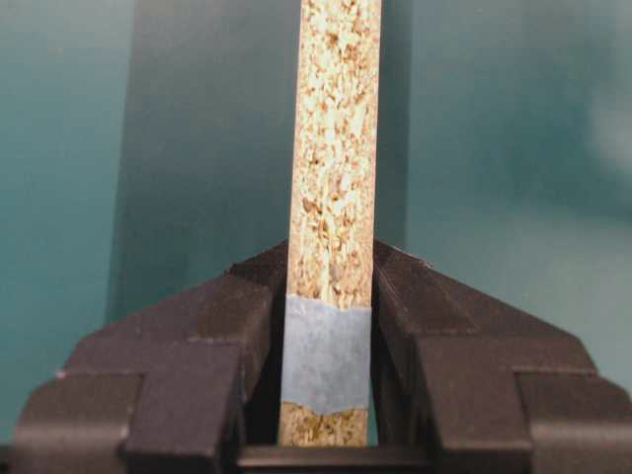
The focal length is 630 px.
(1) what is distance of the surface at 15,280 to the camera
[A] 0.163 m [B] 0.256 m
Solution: A
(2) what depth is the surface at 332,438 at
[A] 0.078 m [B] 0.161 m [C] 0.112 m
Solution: C
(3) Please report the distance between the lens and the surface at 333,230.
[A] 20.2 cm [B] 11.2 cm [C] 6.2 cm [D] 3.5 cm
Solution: B
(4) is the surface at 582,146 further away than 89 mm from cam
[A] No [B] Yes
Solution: B
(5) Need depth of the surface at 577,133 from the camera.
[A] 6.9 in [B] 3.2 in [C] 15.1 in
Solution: A
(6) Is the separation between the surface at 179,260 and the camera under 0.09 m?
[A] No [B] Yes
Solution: A
